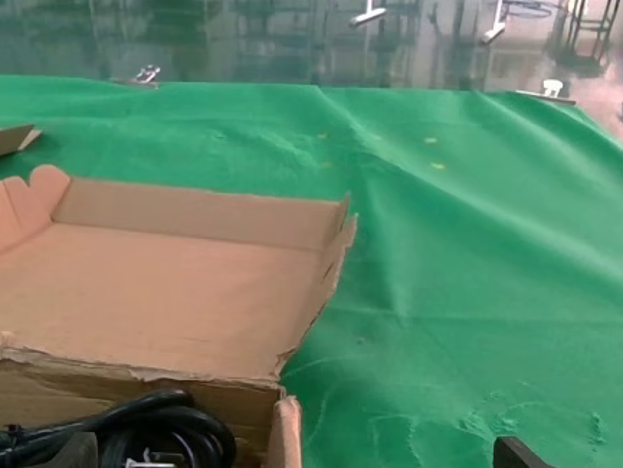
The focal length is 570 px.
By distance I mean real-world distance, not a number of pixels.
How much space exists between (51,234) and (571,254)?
395 millimetres

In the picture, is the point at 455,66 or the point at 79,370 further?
the point at 455,66

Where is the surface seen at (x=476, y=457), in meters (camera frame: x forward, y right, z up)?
(0.287, 0.082, -0.111)

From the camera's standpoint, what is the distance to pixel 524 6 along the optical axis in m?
4.027

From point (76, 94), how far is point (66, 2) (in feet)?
13.965

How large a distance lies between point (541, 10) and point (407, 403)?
4.249 meters

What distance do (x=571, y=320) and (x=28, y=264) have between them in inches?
14.24

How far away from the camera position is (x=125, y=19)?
3868mm

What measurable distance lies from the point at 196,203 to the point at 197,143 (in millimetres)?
148

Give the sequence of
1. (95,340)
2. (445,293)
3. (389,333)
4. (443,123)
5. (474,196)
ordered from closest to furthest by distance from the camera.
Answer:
1. (95,340)
2. (389,333)
3. (445,293)
4. (474,196)
5. (443,123)

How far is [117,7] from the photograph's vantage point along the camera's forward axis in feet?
13.480

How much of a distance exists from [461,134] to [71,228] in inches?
15.62

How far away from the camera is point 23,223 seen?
1.356 ft

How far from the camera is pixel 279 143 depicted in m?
0.577

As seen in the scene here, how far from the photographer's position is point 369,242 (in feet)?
1.430

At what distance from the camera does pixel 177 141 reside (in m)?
0.578

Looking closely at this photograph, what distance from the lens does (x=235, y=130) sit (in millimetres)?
601

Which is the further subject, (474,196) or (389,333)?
(474,196)

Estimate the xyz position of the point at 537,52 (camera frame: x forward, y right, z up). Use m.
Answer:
(3.245, 1.283, 1.033)

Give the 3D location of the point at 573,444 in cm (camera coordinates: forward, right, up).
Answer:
(29.5, 13.3, -10.7)

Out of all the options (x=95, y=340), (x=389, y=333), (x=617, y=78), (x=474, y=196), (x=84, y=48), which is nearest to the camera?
(x=95, y=340)

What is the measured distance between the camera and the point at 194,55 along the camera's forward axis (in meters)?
3.259
